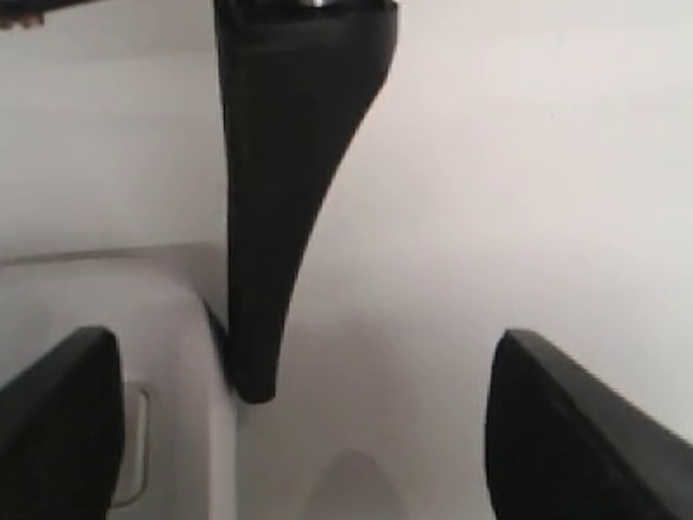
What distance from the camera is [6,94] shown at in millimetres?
191

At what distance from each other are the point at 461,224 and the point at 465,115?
0.026 m

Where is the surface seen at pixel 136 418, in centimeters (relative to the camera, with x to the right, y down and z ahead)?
(-3.3, 2.5, 13.5)

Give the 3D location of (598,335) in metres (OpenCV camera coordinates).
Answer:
(0.047, 0.014, 0.166)

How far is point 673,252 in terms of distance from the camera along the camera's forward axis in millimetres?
171

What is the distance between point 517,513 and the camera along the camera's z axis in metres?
0.112

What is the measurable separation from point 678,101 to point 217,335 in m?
0.109

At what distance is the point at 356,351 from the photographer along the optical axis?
16.6 centimetres

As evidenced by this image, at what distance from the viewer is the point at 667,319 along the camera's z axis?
0.166m

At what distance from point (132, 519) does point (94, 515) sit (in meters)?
0.021

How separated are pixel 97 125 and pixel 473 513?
112 millimetres

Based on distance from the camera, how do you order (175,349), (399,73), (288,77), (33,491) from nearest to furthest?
1. (33,491)
2. (288,77)
3. (175,349)
4. (399,73)

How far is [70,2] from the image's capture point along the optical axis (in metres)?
0.106

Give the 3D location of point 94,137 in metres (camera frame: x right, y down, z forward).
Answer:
(-0.056, -0.027, 0.185)

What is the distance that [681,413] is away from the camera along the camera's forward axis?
0.160m

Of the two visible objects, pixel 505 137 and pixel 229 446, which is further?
pixel 505 137

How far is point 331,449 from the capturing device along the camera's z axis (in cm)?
15.9

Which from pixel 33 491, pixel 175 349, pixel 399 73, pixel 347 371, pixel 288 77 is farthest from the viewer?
pixel 399 73

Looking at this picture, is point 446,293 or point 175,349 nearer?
point 175,349

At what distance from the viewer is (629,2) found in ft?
0.633

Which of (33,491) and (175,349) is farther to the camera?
(175,349)

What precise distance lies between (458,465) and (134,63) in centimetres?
11.2

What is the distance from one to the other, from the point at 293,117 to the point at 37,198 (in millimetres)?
84
